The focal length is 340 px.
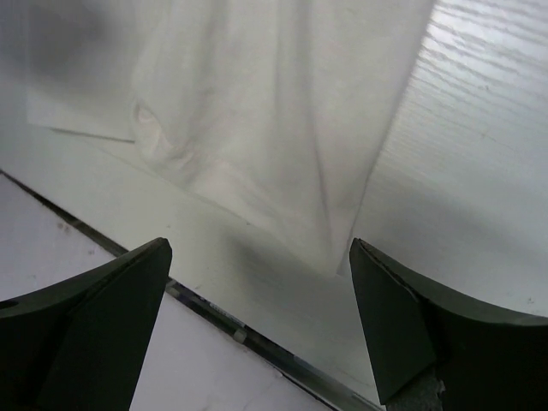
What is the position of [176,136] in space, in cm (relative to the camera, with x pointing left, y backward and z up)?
(6.0, -20.7, 4.6)

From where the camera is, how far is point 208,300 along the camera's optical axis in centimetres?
23.1

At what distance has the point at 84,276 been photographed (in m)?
0.10

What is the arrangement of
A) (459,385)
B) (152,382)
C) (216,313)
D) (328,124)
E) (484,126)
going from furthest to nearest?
1. (152,382)
2. (216,313)
3. (328,124)
4. (484,126)
5. (459,385)

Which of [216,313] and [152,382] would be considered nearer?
[216,313]

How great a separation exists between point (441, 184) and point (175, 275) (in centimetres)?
17.8

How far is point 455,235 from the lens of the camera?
0.17 m

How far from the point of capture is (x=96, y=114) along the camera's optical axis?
0.22m

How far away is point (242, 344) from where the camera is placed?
225 millimetres

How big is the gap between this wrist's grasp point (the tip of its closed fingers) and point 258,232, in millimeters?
54

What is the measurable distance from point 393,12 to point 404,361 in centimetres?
14.4

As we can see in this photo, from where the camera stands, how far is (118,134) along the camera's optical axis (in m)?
0.22

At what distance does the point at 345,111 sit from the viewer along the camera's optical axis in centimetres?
16.8

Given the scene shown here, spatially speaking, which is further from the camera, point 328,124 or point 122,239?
point 122,239

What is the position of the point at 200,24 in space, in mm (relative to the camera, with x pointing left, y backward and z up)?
(40, -183, 102)

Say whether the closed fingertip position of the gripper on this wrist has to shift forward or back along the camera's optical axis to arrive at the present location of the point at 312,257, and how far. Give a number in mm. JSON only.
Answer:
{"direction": "forward", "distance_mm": 46}

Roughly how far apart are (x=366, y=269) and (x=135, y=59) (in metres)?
0.18

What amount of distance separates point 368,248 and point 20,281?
31.8 centimetres

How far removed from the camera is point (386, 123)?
16.2 cm

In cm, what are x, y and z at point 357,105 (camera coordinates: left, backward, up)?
(-4.1, -16.5, 5.2)

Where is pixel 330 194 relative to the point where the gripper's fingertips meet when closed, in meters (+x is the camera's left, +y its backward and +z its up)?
(-0.037, -0.032, 0.025)

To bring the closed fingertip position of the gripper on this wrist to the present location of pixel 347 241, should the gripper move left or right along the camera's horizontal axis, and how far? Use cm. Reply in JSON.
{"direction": "right", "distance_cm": 4.7}

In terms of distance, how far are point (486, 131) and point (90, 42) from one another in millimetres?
233

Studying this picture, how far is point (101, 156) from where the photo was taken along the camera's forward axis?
232 mm

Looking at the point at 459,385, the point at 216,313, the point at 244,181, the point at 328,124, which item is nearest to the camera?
the point at 459,385

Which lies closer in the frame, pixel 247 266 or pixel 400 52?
pixel 400 52

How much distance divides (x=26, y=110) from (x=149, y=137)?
0.377 ft
